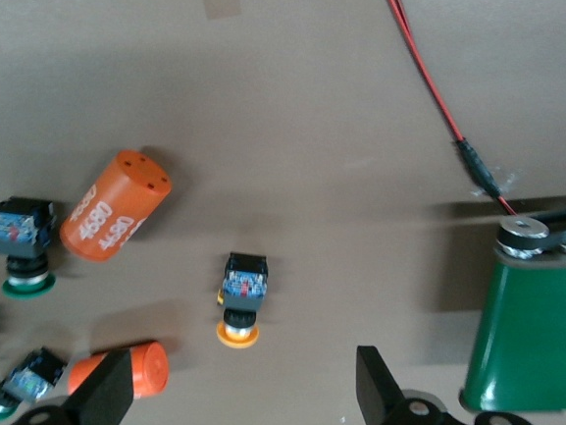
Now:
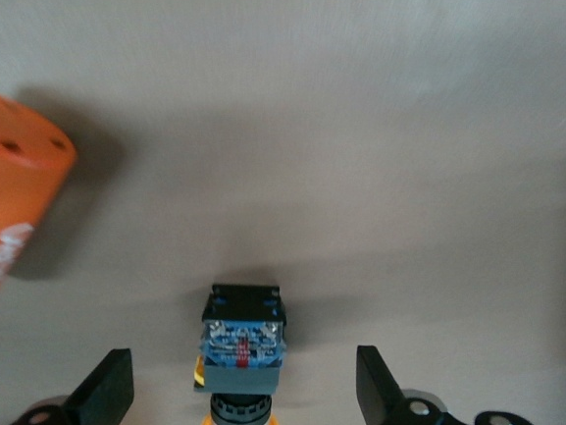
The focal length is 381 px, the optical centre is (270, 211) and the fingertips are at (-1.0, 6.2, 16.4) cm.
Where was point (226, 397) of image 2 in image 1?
[233, 310]
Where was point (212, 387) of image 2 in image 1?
[226, 304]
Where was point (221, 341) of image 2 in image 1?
[234, 281]
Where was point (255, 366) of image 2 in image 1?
[250, 296]
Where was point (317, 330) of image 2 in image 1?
[284, 282]
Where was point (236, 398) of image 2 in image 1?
[238, 310]
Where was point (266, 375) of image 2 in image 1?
[255, 302]
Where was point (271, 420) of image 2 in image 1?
[255, 326]
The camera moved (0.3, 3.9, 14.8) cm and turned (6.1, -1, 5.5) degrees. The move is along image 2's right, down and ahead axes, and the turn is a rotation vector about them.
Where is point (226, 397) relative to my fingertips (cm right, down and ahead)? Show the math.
Same point in image 1: (233, 310)
Lens distortion: small
Without the rotation = (233, 310) rotated by (-6.1, 1, -5.5) degrees = (250, 357)
Disparity in y = 357 − 397 = -40 px
Pixels from centre = 357 − 211 = 146 px
Depth = (focal length × move down − pixels from centre × move ahead) ÷ disparity = (381 × 3.9 − 146 × 14.8) ÷ (-40) = (1485.9 − 2160.8) ÷ (-40) = -674.9 ÷ (-40) = 16.9 cm
Right of the camera = (x − centre x) × depth ÷ focal length = (226 − 270) × 16.9 ÷ 381 = -2.0 cm
Down from the camera = (y − centre y) × depth ÷ focal length = (397 − 211) × 16.9 ÷ 381 = 8.3 cm
From the fingertips = (right, down, depth) − fingertips = (-2.0, 8.3, 16.9) − (-1.0, 6.2, 16.4) = (-1.0, 2.1, 0.5) cm
Is that point where the fingertips would close? no
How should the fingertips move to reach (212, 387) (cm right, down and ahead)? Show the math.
Same point in image 1: (226, 304)
Lens distortion: small
Without the rotation = (226, 304) rotated by (-6.1, 1, -5.5) degrees = (243, 352)
Disparity in y = 352 − 387 = -35 px
Pixels from centre = 352 − 211 = 141 px
Depth = (focal length × move down − pixels from centre × move ahead) ÷ disparity = (381 × 3.9 − 141 × 14.8) ÷ (-35) = (1485.9 − 2086.8) ÷ (-35) = -600.9 ÷ (-35) = 17.2 cm
Right of the camera = (x − centre x) × depth ÷ focal length = (212 − 270) × 17.2 ÷ 381 = -2.6 cm
Down from the camera = (y − centre y) × depth ÷ focal length = (387 − 211) × 17.2 ÷ 381 = 7.9 cm
From the fingertips = (right, down, depth) − fingertips = (-2.6, 7.9, 17.2) − (-1.0, 6.2, 16.4) = (-1.6, 1.7, 0.8) cm
Is that point where the fingertips would close? maybe
